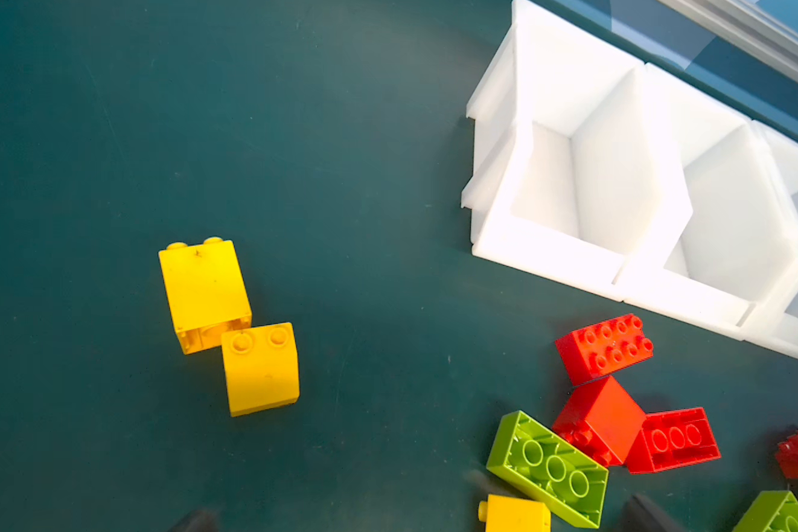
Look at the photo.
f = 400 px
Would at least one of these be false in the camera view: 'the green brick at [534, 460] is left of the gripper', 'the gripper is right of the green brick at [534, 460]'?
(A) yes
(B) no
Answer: (A)
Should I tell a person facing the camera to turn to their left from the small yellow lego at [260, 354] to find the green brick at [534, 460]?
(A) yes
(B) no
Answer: (A)
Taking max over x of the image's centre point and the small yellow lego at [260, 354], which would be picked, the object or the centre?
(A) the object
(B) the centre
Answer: (B)
